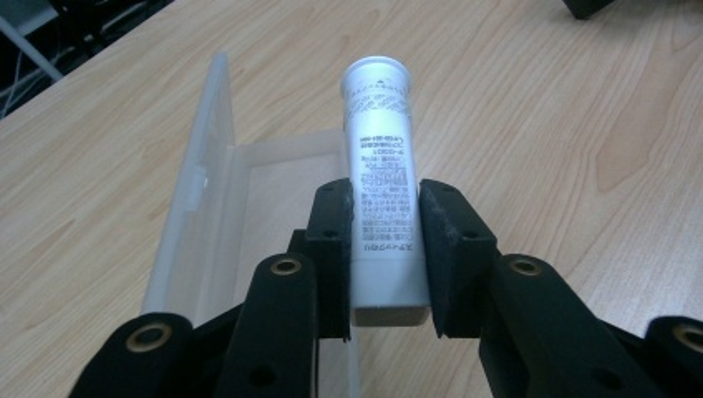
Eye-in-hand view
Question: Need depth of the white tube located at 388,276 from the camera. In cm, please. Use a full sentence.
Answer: Relative to the camera, the white tube located at 388,276 sits at a depth of 9.0 centimeters.

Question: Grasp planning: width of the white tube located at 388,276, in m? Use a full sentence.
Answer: Measured across, the white tube located at 388,276 comes to 0.017 meters.

